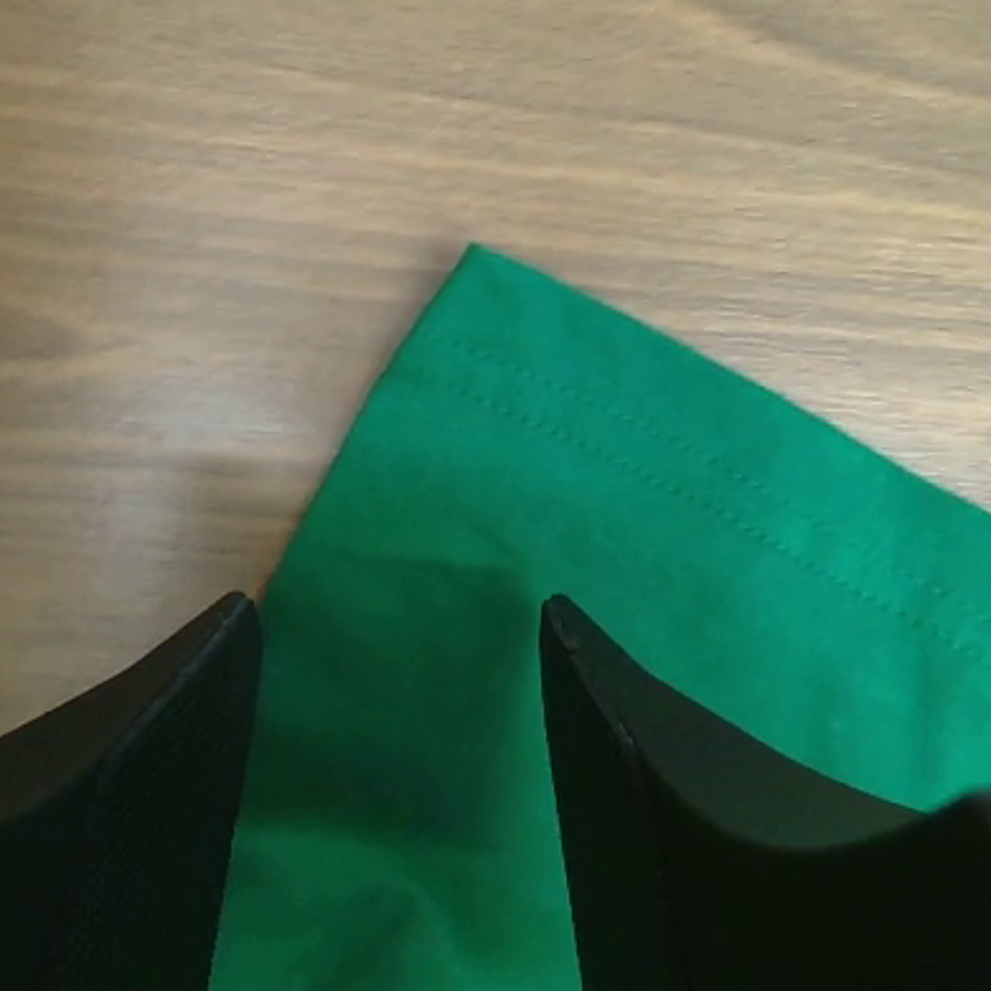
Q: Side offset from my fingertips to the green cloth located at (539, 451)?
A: 22 millimeters right, approximately.
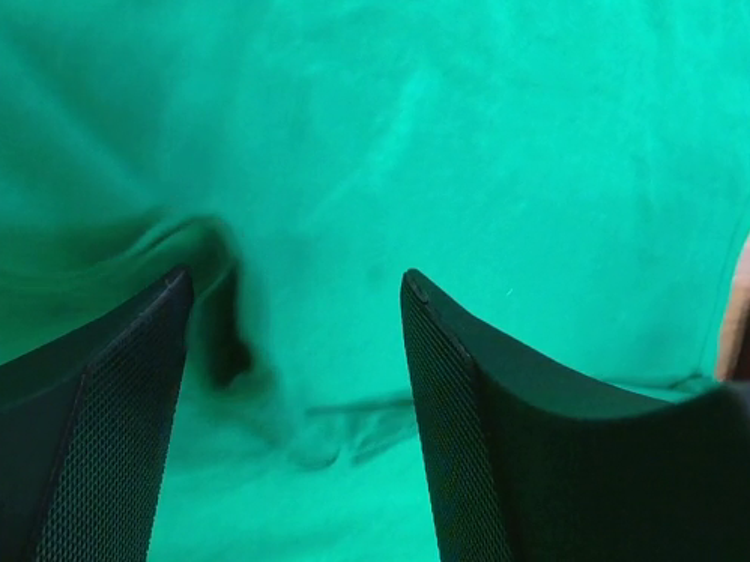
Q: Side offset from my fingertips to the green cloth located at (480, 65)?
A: 70 millimeters right, approximately.
